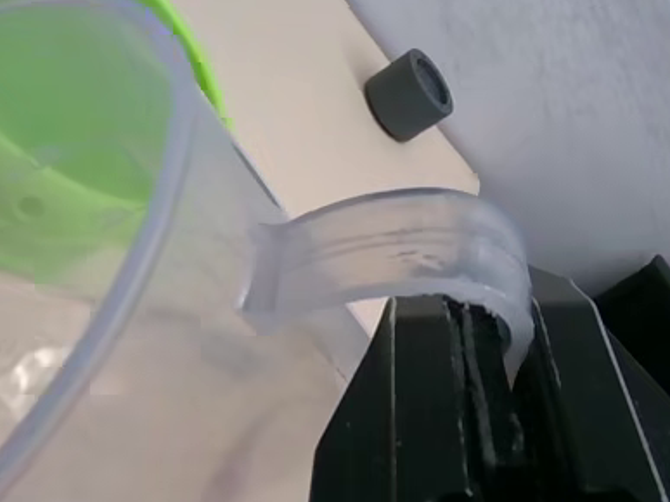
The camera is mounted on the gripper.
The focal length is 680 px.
Say which is more distant from the camera: the point at (366, 87) or the point at (644, 217). The point at (644, 217)
Is the distance from the camera to the point at (594, 63) greater than the distance to the point at (508, 390)? Yes
what is distance of the point at (658, 232) to the camera 76.0 cm
Give me the range from the camera to the point at (520, 168). 75.6 cm
The point at (476, 102) — depth? 72.2 cm
The point at (658, 232) and the point at (366, 87): distance? 39.2 cm
Measure how far the point at (508, 390) and the point at (476, 102) are from each other. 69.2 cm
